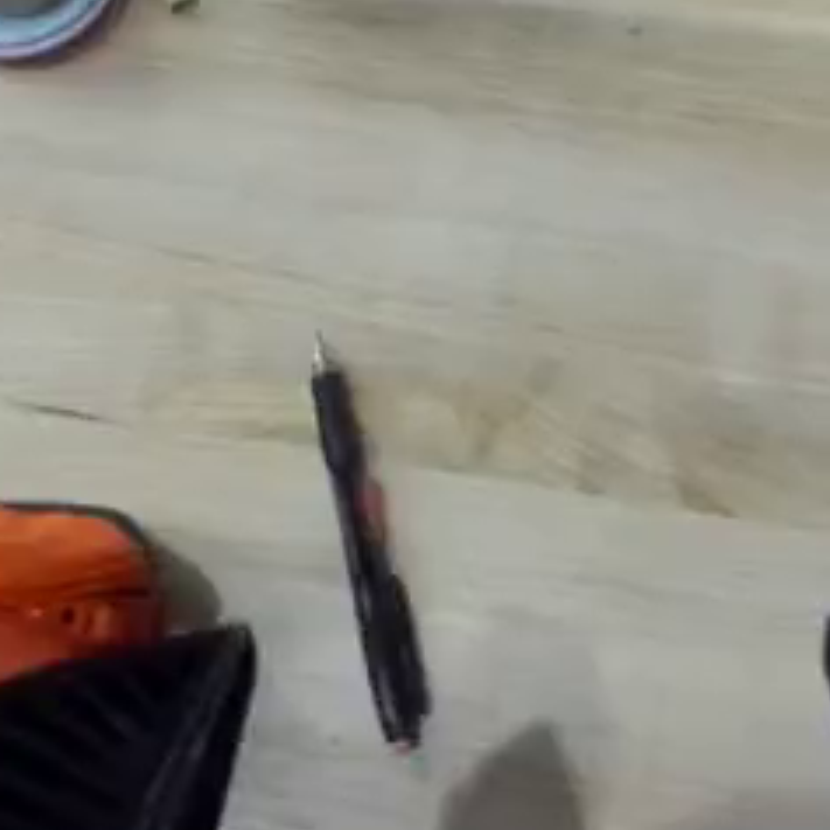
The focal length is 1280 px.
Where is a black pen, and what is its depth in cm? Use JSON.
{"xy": [379, 593], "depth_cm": 41.6}
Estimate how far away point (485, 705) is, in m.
0.412
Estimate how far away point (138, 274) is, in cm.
45.8
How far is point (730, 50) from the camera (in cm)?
46.4
